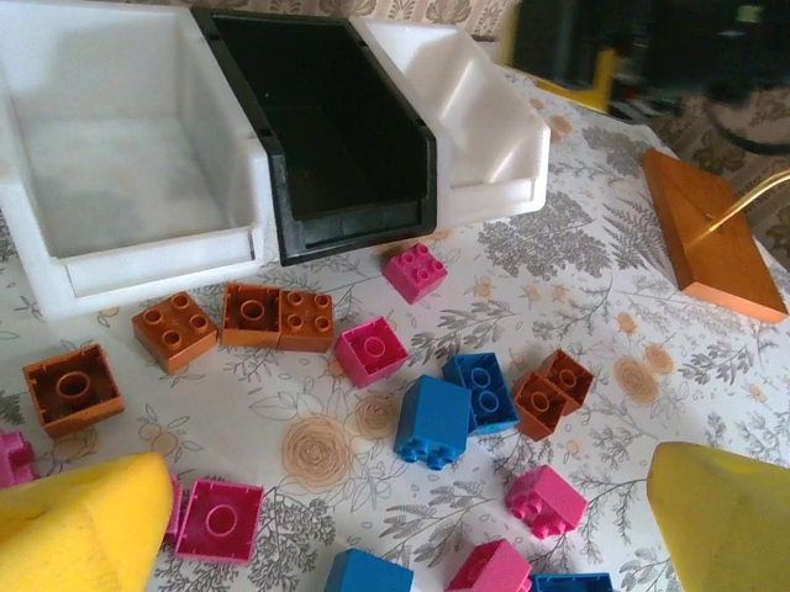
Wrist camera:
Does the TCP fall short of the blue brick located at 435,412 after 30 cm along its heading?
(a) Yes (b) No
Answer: (b)
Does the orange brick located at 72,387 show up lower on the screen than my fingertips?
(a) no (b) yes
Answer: (a)
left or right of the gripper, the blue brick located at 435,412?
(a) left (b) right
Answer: (b)
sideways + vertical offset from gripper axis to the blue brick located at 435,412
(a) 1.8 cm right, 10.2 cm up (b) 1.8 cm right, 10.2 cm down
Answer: (b)
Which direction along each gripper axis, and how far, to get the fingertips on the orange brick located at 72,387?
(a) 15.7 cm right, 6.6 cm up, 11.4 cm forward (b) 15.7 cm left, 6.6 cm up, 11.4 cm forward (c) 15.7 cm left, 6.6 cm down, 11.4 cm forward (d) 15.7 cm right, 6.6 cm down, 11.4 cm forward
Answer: (c)
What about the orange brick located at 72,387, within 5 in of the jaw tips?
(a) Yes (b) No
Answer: (b)
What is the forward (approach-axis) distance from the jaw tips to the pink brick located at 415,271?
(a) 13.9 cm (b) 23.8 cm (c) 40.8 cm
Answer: (b)
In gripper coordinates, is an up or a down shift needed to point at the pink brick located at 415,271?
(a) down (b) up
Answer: (a)
